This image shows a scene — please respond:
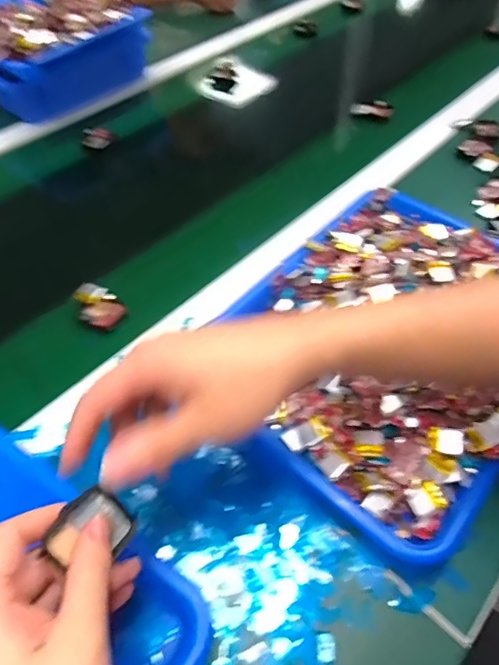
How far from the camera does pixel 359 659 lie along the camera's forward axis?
0.967ft

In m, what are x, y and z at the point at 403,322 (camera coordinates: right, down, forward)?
(0.082, -0.005, 0.251)

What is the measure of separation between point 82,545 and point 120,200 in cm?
70.6

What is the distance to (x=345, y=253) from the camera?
45.3 cm

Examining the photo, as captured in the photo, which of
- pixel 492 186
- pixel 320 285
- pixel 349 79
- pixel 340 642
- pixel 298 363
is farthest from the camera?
pixel 349 79

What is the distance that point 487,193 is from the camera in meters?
0.556

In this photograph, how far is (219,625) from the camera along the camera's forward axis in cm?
30.4

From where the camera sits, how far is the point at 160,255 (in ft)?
3.311

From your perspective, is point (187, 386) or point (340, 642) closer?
point (187, 386)

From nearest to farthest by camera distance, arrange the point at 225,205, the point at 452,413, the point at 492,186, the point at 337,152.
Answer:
the point at 452,413 → the point at 492,186 → the point at 225,205 → the point at 337,152

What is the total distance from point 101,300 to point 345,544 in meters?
0.308

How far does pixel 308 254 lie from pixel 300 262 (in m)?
0.011

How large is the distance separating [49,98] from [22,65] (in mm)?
87

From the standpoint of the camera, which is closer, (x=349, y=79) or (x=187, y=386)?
(x=187, y=386)

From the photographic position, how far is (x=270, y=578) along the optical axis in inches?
12.61

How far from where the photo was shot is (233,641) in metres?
0.299

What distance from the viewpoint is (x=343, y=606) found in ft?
1.021

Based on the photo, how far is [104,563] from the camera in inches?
9.47

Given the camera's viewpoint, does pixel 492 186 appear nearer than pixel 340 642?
No

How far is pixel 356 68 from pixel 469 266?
88.0cm

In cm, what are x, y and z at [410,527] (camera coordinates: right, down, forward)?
(11.1, 13.5, 32.6)

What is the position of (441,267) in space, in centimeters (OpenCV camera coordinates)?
(17.9, -6.1, 43.9)

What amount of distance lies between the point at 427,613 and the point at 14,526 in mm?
259
